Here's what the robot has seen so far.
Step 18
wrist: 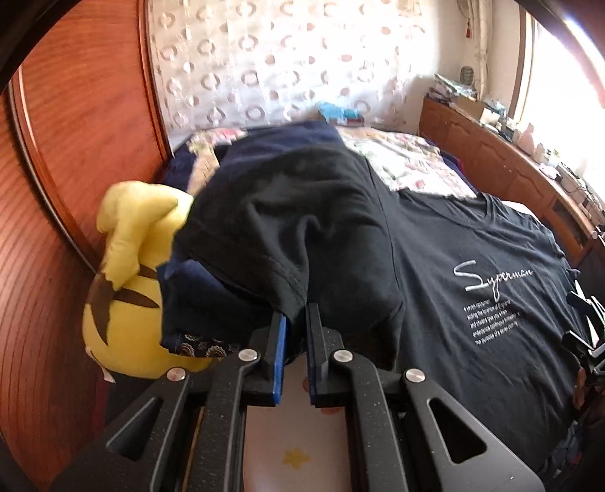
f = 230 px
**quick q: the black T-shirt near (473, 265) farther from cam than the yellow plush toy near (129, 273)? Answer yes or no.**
No

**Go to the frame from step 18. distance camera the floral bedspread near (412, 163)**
About 97.2cm

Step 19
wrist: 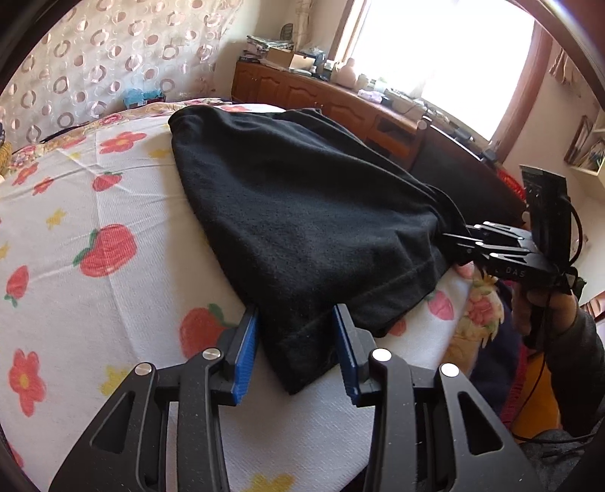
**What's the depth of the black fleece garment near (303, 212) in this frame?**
About 16.8cm

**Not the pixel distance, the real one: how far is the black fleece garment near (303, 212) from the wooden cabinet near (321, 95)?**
About 143.7cm

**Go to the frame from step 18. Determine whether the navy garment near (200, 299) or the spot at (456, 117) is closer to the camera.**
The navy garment near (200, 299)

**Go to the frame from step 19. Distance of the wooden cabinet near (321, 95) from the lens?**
About 121.6cm

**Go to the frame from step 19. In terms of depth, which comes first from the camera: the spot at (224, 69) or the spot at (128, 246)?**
The spot at (128, 246)

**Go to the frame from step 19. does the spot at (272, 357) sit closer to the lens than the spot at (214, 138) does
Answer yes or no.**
Yes

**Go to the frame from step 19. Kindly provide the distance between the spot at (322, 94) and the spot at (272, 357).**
About 153.4cm

